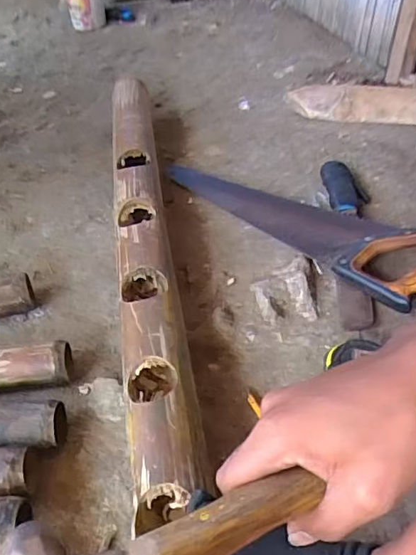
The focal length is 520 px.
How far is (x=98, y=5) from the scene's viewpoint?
5.294ft

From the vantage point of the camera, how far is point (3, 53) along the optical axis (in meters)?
1.555

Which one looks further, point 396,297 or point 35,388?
point 396,297

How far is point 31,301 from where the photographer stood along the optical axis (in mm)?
717

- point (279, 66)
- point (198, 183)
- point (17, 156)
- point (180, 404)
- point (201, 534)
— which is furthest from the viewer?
point (279, 66)

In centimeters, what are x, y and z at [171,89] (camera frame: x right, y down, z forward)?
(-8.8, -44.7, 128.2)

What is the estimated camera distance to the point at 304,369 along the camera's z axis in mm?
646

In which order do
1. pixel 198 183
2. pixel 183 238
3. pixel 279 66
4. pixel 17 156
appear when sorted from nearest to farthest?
pixel 183 238 < pixel 198 183 < pixel 17 156 < pixel 279 66

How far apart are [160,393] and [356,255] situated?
34.8 centimetres

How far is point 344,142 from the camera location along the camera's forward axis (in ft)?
3.416

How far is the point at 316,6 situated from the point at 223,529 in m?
1.577

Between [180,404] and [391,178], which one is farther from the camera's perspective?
[391,178]

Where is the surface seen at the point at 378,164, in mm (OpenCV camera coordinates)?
(310, -203, 983)

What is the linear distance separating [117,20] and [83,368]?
137.1cm

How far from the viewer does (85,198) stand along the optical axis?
91.9 cm

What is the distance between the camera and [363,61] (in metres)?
1.330

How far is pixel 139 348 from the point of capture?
1.860ft

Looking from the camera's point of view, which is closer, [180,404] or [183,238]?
[180,404]

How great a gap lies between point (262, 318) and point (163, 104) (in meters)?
0.719

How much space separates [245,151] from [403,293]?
0.472m

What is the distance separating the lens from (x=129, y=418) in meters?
0.512

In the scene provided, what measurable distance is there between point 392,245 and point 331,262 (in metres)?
0.087

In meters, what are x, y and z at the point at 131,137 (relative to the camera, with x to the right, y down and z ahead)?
(-0.136, -0.244, 0.932)
